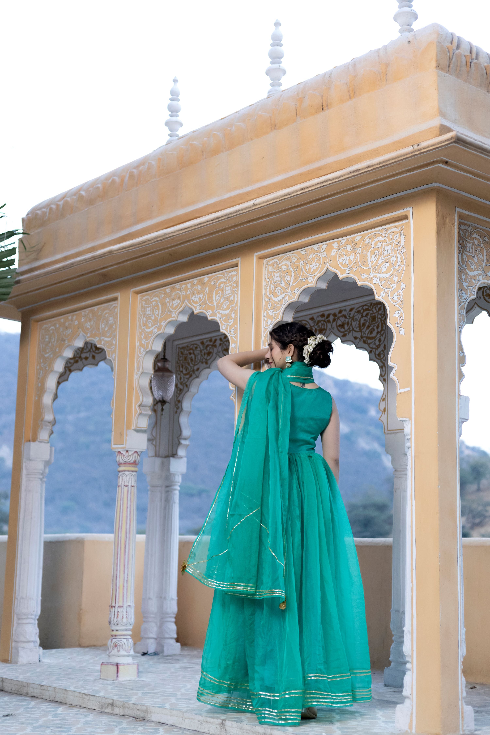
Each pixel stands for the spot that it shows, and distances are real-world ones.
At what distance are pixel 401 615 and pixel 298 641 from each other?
65.1 inches

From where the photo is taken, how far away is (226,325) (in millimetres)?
4707

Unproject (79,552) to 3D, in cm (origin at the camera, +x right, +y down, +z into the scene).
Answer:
(-148, 165, 738)

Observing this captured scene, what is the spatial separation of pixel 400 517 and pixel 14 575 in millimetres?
2815

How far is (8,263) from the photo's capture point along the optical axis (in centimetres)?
569

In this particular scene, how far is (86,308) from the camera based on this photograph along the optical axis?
229 inches

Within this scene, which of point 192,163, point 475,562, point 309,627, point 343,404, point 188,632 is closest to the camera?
point 309,627

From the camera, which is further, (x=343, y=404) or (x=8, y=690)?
(x=343, y=404)

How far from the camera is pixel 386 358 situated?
5863 mm

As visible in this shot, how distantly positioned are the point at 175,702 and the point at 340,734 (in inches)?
43.0

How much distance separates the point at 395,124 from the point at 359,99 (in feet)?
1.02

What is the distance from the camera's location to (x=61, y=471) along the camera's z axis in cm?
3297

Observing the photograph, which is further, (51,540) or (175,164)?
(51,540)

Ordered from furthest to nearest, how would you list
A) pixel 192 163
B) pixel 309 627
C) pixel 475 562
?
pixel 475 562 > pixel 192 163 > pixel 309 627

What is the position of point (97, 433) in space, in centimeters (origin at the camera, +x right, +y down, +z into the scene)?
(-607, 274, 3397)

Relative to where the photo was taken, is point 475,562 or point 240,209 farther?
point 475,562

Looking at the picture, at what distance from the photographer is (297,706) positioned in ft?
11.8

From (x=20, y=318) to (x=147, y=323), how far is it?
70.7 inches

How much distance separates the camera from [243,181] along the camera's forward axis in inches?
178

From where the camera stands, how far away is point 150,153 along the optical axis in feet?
17.5

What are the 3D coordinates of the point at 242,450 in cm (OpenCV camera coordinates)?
(-1, 40, 396)

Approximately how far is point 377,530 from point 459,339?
28.2 metres

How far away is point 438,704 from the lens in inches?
135
